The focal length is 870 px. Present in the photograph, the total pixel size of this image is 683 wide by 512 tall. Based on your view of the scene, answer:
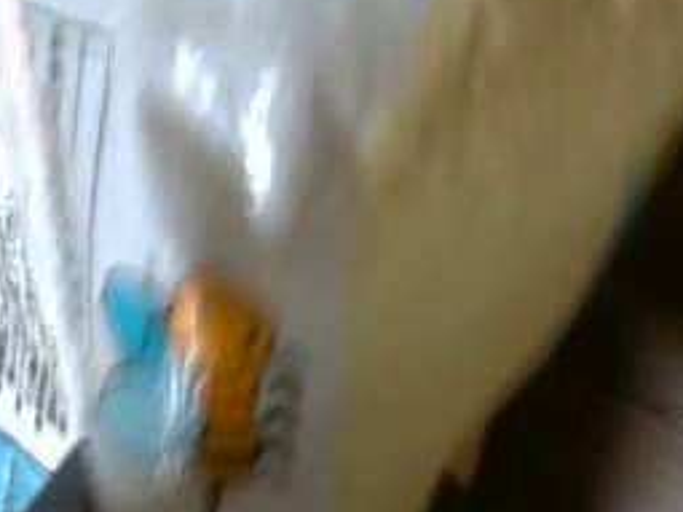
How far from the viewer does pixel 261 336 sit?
70 mm

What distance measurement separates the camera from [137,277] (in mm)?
74

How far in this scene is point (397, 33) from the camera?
0.223ft

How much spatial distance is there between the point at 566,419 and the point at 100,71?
0.247 feet

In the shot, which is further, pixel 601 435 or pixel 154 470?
pixel 601 435

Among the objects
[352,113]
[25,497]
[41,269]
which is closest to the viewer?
[352,113]

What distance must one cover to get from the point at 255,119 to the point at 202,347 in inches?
0.74

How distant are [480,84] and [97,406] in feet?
0.14

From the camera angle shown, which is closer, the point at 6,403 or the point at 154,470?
the point at 154,470

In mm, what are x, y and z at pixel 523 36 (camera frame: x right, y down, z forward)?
(15, -18, 73)

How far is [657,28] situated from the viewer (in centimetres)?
8.1

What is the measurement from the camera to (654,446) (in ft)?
0.37

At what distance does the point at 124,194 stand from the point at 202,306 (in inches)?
0.54

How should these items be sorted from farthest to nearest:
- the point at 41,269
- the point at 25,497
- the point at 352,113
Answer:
the point at 25,497, the point at 41,269, the point at 352,113

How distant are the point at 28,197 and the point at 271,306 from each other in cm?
4.1

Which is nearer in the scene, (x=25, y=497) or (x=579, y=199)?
(x=579, y=199)

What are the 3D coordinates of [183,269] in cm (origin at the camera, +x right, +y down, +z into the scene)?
(-1.3, 0.1, 7.1)

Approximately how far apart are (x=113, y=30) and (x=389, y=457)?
44 mm

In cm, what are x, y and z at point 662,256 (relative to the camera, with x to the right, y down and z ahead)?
(3.7, 0.0, 10.7)

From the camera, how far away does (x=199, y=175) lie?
0.07 m

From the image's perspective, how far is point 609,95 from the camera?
0.262 feet

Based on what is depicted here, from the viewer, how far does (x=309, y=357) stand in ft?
0.23

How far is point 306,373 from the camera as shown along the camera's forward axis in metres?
0.07
